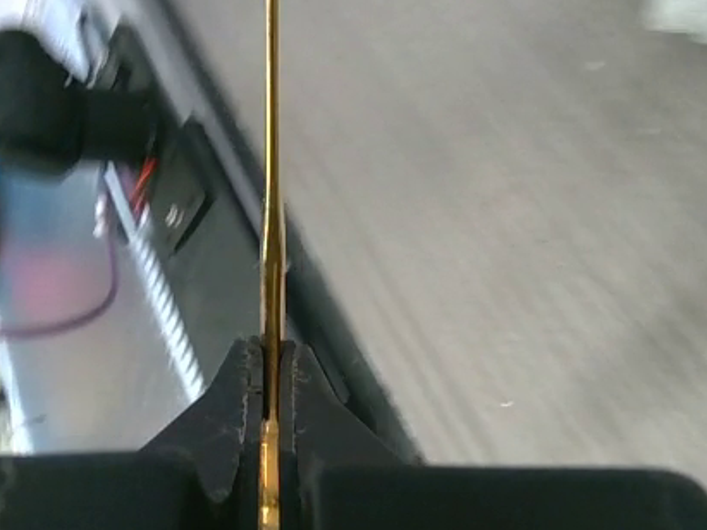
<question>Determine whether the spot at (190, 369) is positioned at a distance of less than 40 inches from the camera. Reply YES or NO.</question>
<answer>YES</answer>
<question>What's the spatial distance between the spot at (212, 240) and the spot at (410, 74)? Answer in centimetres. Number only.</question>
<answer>18.8</answer>
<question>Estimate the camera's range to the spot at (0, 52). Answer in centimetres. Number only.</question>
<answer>40.1</answer>
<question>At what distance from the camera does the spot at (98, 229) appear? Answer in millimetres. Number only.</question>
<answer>584</answer>
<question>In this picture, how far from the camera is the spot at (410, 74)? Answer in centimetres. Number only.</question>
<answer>33.4</answer>
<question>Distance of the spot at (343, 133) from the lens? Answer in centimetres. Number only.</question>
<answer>36.8</answer>
